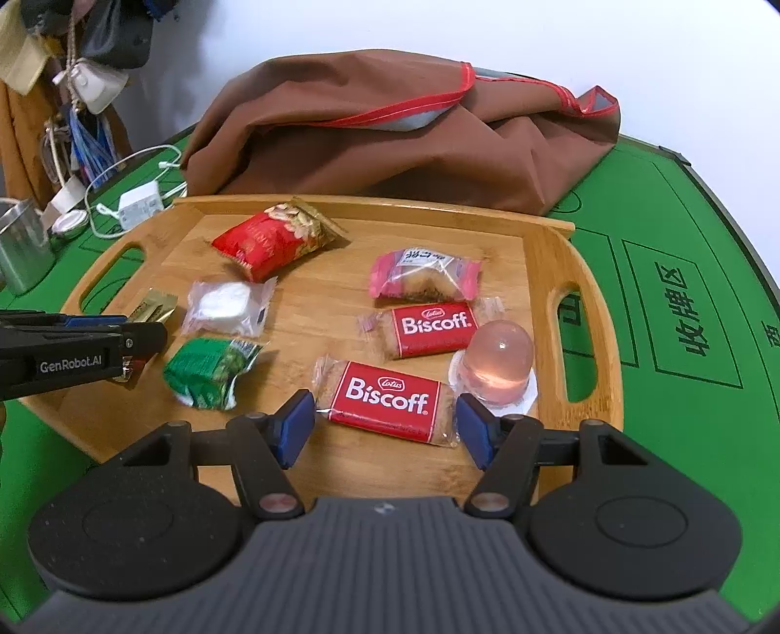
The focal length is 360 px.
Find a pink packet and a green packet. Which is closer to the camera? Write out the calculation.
Pink packet: at (418, 273), depth ≈ 21.2 cm
Green packet: at (201, 373), depth ≈ 15.8 cm
Comparison: 15.8 < 21.2
Closer to the camera: green packet
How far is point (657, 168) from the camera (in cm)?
43.7
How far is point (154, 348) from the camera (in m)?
0.183
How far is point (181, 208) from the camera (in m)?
0.302
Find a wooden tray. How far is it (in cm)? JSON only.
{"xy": [532, 265], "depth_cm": 24.2}
